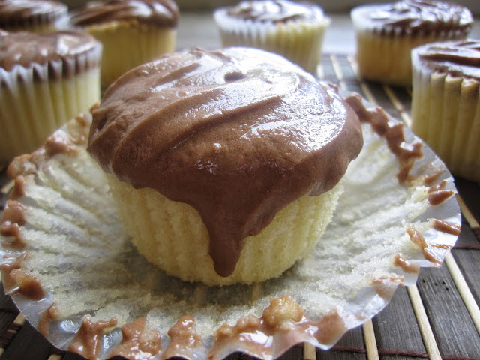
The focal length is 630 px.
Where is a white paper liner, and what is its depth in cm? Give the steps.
Pixel: (277, 37)
Edge pixels: (217, 24), (322, 45)
Apparent size = √((322 - 217)² + (45 - 24)²) = 107 px
True size ≈ 5.6 cm
Distance = focal length · true size / apparent size = 630 · 5.6 / 107 = 33.0 cm
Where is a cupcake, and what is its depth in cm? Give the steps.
Pixel: (223, 160)
Edge pixels: (90, 145), (342, 174)
Apparent size = √((342 - 90)² + (174 - 145)²) = 254 px
True size ≈ 7.5 cm
Distance = focal length · true size / apparent size = 630 · 7.5 / 254 = 18.6 cm
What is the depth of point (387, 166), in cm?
22.0
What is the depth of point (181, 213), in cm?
18.7
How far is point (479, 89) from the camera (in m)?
0.23
